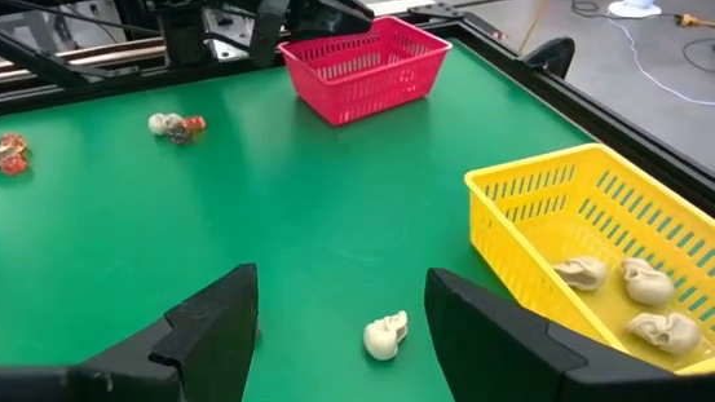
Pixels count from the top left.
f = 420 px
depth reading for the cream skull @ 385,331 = 24.5 cm
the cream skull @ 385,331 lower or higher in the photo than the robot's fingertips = lower
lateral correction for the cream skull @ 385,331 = right
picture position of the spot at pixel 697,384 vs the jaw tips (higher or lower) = lower
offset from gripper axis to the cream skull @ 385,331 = right 3.6 cm and down 9.5 cm
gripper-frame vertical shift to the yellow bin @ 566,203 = down 5.0 cm
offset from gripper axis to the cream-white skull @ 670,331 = right 19.0 cm and down 8.7 cm
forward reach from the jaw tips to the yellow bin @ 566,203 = 20.7 cm
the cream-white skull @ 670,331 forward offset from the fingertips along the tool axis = 9.7 cm
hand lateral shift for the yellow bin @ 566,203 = right 18.8 cm
